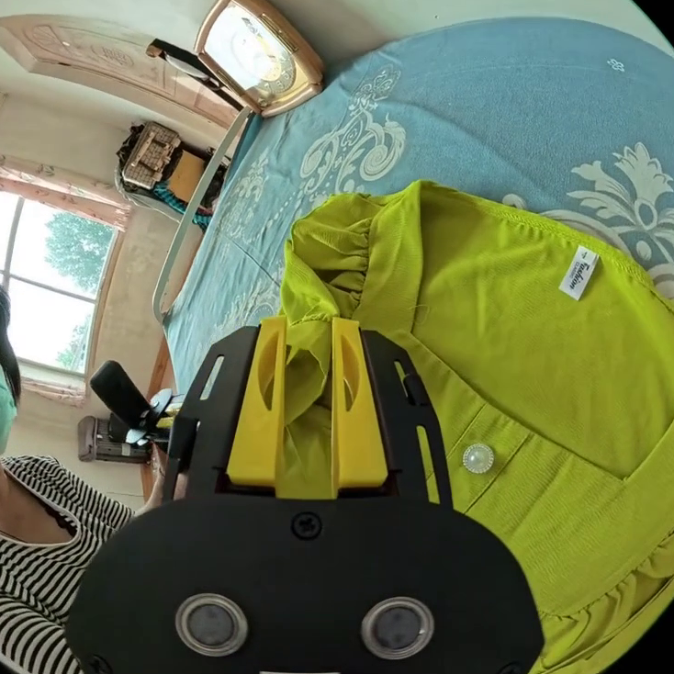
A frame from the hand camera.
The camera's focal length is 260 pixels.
Input: Along the viewing direction, how far away is the spot at (297, 211)?
Output: It's about 51 cm away.
Input: Need to know if the spot at (120, 354) is further from the camera than the spot at (494, 275).
Output: Yes.
Input: Tell me the distance between the camera and the spot at (323, 185).
Output: Looks like 47 cm.
Input: How far from the camera would you say the spot at (469, 264) is?
Output: 25 cm or so.
Input: Does the spot at (503, 334) appear closer to the camera than the spot at (389, 122) in this picture?
Output: Yes.
Input: Any idea how far the spot at (389, 122) is from the spot at (297, 211)?
Output: roughly 26 cm
Input: The spot at (469, 264) to the spot at (494, 275), how far?
Output: Roughly 3 cm in a straight line.
